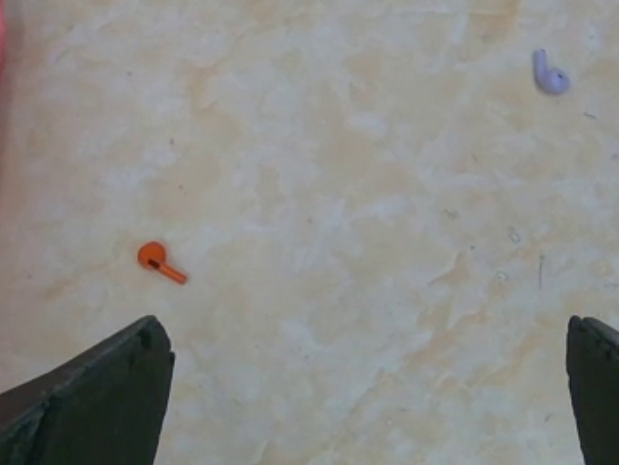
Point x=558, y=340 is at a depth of 36.4cm.
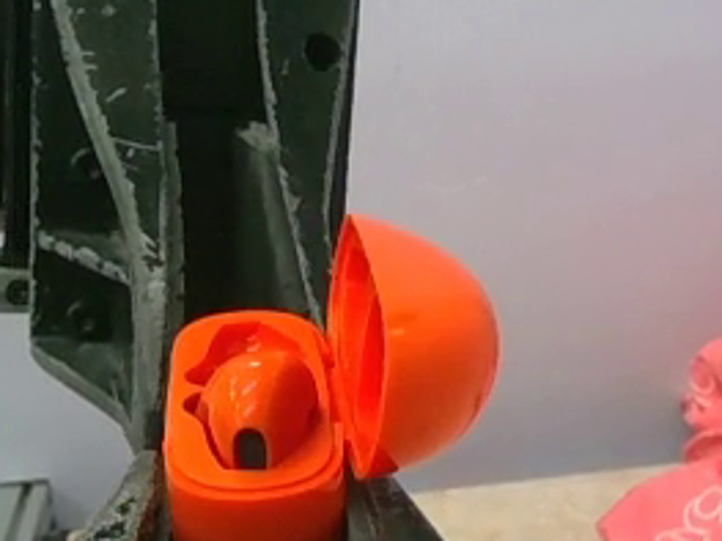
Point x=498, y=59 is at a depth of 74.2cm.
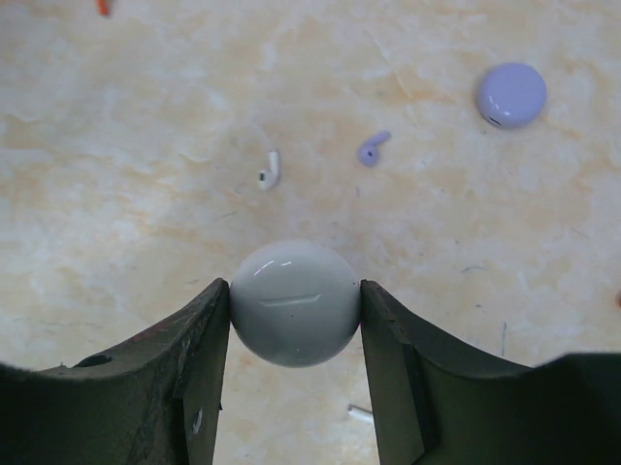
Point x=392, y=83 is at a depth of 30.5cm.
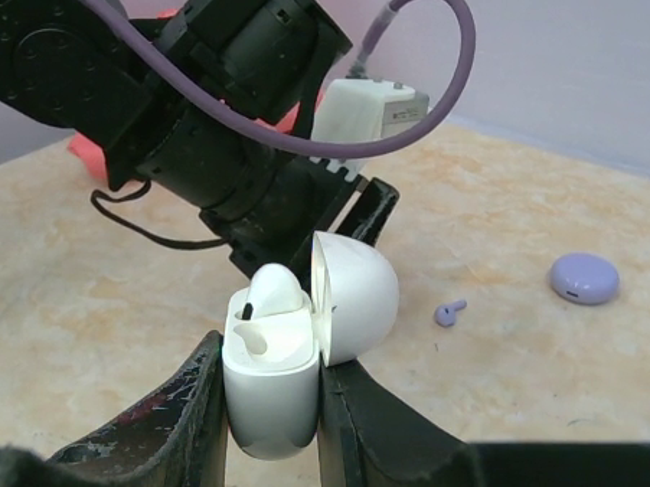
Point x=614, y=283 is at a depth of 43.8cm.
